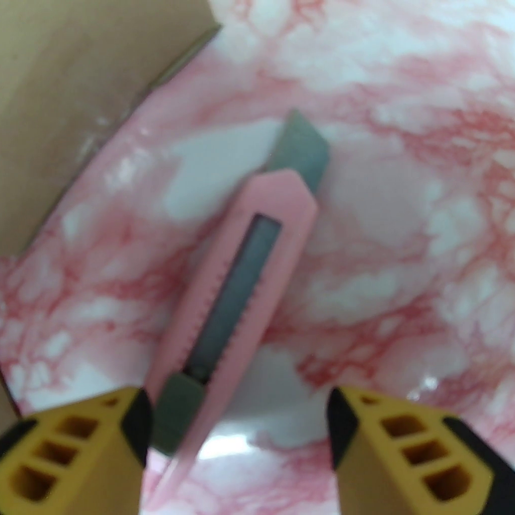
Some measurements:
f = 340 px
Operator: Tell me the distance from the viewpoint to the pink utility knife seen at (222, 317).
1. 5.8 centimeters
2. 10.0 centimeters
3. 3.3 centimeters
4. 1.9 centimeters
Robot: 2
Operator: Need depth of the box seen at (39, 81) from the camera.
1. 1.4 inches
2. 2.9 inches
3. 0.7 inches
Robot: 2
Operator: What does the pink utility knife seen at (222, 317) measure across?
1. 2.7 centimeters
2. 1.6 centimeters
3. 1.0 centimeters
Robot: 1
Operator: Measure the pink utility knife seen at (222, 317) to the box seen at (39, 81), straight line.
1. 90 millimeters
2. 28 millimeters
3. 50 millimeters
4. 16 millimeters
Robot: 1
